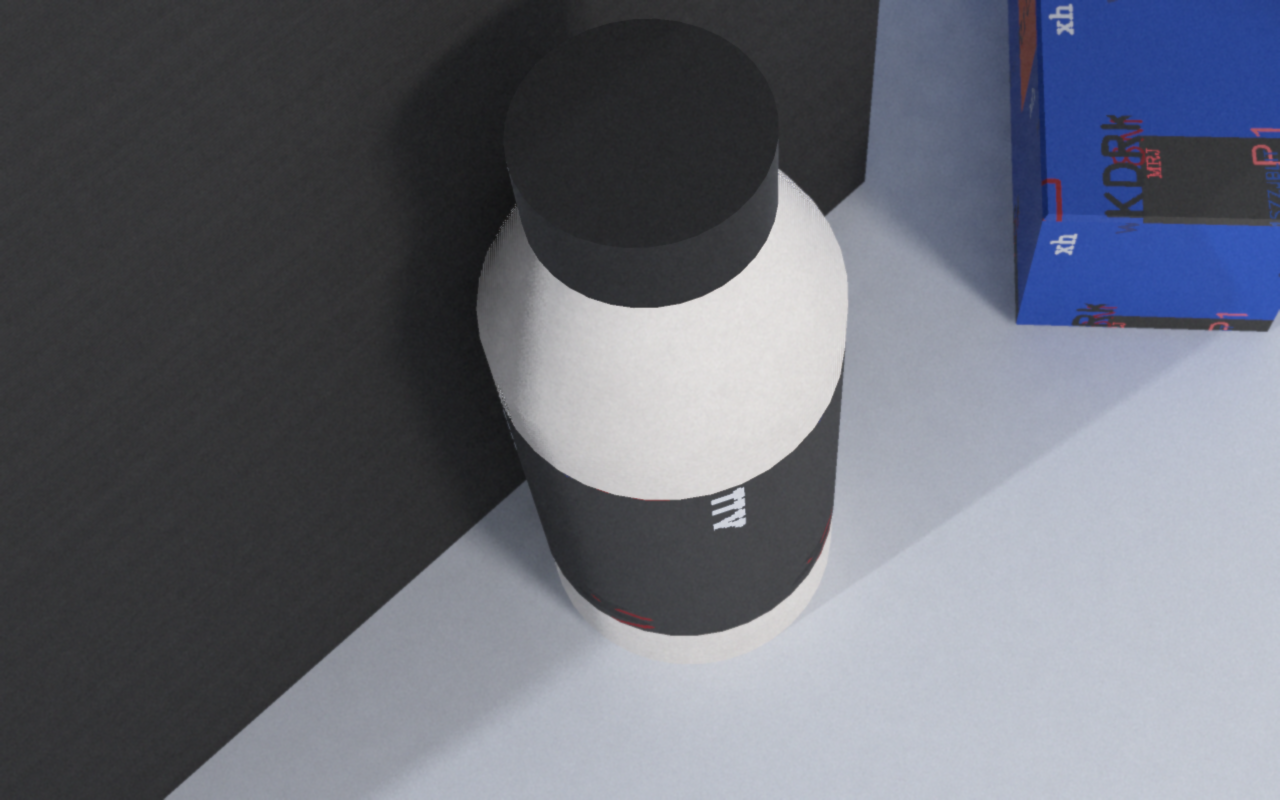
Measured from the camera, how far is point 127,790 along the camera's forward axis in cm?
26.5

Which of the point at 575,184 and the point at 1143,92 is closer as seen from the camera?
the point at 575,184

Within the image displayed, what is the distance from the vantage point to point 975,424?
0.295m

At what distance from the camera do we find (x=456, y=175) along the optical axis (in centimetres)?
21.7

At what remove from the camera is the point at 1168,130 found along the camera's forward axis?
0.906 ft

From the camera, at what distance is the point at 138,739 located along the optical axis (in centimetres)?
25.6

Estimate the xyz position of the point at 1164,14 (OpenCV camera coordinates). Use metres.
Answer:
(0.088, -0.065, 0.286)

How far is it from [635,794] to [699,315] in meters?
0.106

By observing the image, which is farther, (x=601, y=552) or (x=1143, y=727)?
(x=1143, y=727)

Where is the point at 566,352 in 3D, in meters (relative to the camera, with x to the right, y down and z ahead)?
(-0.009, -0.006, 0.201)

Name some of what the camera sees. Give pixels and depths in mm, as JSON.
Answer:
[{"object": "bottle", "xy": [667, 340], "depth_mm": 195}]

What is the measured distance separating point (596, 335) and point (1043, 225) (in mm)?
105

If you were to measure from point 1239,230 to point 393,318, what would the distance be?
135mm

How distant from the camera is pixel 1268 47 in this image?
0.925ft

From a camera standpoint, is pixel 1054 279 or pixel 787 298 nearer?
pixel 787 298

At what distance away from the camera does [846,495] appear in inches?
11.47

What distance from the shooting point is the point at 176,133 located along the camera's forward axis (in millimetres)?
174

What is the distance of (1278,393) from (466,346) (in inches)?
5.61
